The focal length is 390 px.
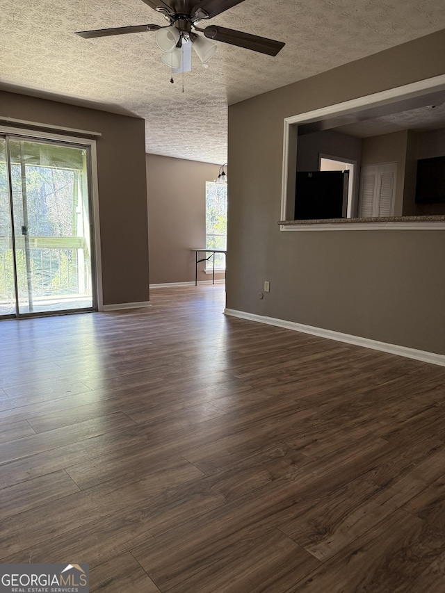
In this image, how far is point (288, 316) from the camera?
4.12 metres

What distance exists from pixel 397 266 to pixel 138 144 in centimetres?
369

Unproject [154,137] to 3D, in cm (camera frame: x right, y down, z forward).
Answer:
(-106, -248, 611)

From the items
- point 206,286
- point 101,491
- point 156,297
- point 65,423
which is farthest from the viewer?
point 206,286

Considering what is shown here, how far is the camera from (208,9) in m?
2.01

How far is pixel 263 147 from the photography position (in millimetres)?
4234

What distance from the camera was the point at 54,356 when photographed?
3.06 metres

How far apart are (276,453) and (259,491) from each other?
27cm

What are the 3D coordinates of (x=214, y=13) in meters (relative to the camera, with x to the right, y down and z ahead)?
(-0.04, -1.48, 2.04)

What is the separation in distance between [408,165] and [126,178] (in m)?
3.94

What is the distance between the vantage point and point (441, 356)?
2889mm

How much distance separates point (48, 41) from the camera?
3.06 m

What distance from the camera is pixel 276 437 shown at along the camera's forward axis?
5.87ft

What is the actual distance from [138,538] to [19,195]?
4259 millimetres

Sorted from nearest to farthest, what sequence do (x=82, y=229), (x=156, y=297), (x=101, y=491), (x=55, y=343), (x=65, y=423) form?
(x=101, y=491)
(x=65, y=423)
(x=55, y=343)
(x=82, y=229)
(x=156, y=297)

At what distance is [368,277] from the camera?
335 centimetres

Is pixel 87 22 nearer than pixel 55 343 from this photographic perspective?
Yes

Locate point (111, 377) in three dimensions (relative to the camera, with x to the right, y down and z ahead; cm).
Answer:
(-73, 53, 258)

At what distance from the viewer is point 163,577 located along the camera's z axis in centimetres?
104

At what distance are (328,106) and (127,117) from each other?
2.72m

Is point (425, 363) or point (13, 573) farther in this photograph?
point (425, 363)

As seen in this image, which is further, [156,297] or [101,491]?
[156,297]

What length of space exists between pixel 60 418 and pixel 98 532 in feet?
2.93
